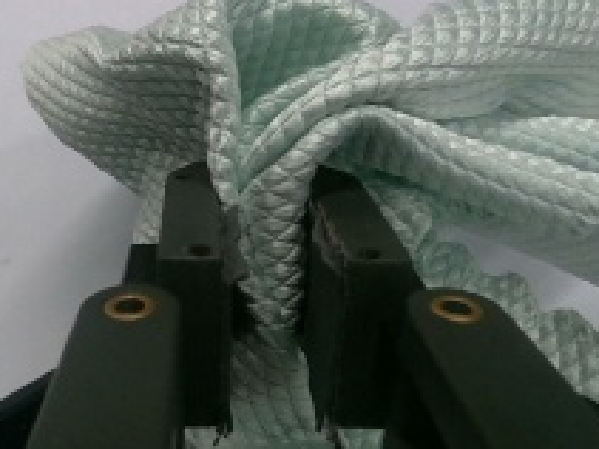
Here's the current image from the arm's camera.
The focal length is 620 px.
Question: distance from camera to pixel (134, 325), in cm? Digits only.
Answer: 7.1

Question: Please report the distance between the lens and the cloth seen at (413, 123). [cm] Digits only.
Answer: 11.3

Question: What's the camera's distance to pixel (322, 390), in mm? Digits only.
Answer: 91

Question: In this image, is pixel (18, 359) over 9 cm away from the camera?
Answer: Yes.

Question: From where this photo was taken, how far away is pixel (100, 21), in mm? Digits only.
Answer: 228

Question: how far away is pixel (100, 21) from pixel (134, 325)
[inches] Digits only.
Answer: 7.5

